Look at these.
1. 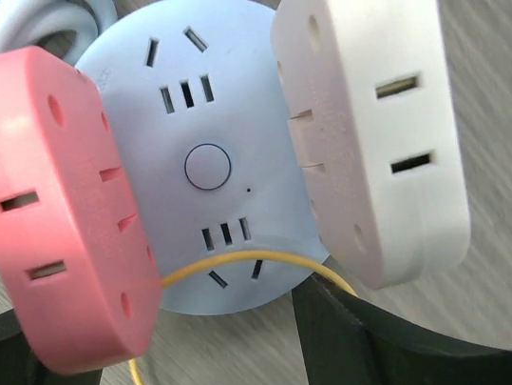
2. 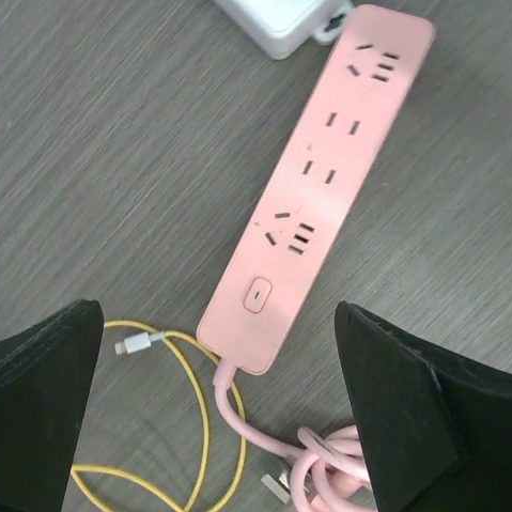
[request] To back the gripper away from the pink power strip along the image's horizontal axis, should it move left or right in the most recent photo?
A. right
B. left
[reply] B. left
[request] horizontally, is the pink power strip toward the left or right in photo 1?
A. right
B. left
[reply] B. left
